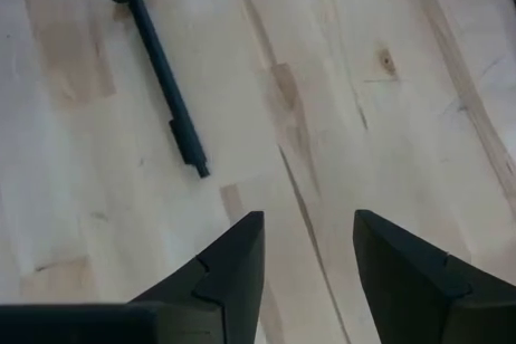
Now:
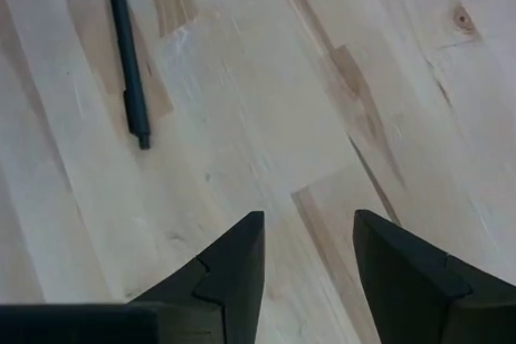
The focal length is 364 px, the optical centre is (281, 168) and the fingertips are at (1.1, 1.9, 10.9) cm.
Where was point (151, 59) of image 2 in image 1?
[101, 39]
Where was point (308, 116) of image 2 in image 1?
[245, 120]
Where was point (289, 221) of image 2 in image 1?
[214, 213]
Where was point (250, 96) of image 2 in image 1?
[194, 92]
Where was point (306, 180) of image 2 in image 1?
[235, 178]
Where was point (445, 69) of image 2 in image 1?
[367, 100]
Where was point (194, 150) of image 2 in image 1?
[131, 135]
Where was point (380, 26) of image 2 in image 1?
[319, 53]
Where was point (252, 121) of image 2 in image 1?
[193, 115]
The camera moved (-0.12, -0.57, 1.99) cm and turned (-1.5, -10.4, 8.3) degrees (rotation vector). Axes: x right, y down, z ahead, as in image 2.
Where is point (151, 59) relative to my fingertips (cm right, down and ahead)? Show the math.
In image 1: (101, 39)
Lens distortion: small
Without the rotation = (101, 39) rotated by (1.5, 10.4, -8.3) degrees = (160, 59)
Disparity in x = 160 − 151 = 9 px, too small to triangulate
Estimated depth ≈ 23.3 cm
Right of the camera = (x − centre x) × depth / focal length = (151 − 281) × 23.3 / 364 = -8.3 cm
Down from the camera = (y − centre y) × depth / focal length = (59 − 168) × 23.3 / 364 = -7.0 cm
Offset = (right, down, depth) − fingertips = (-8.3, -7.0, 23.3) − (1.1, 1.9, 10.9) = (-9.4, -8.9, 12.4) cm
Would closing now pinch that exact spot? no
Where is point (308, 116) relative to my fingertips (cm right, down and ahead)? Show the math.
In image 1: (245, 120)
Lens distortion: small
Without the rotation = (245, 120) rotated by (1.5, 10.4, -8.3) degrees = (304, 111)
Disparity in y = 111 − 116 = -5 px, too small to triangulate
Estimated depth ≈ 20.8 cm
Right of the camera = (x − centre x) × depth / focal length = (308 − 281) × 20.8 / 364 = 1.5 cm
Down from the camera = (y − centre y) × depth / focal length = (116 − 168) × 20.8 / 364 = -3.0 cm
Offset = (right, down, depth) − fingertips = (1.5, -3.0, 20.8) − (1.1, 1.9, 10.9) = (0.4, -4.9, 9.9) cm
Would closing now pinch that exact spot? no
